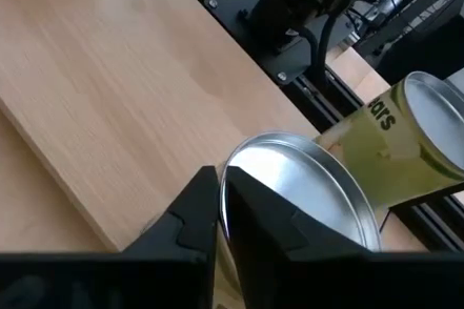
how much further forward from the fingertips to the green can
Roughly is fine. Around 0.07 m
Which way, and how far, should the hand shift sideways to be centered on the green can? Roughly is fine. Right by 0.11 m
